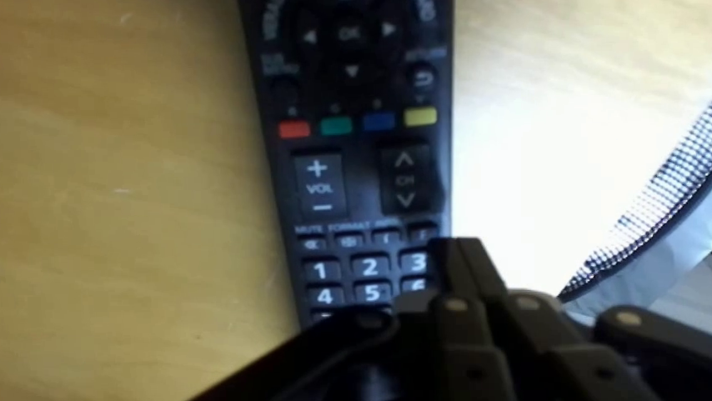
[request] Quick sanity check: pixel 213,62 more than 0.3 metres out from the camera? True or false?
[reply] False.
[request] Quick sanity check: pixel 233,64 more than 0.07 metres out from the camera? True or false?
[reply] True.
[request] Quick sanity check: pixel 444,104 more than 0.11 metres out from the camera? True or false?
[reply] True.
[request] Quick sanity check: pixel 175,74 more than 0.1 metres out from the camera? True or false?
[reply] True.
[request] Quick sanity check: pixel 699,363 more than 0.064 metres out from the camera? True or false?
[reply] True.
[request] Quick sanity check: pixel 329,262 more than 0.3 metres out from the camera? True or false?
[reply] False.
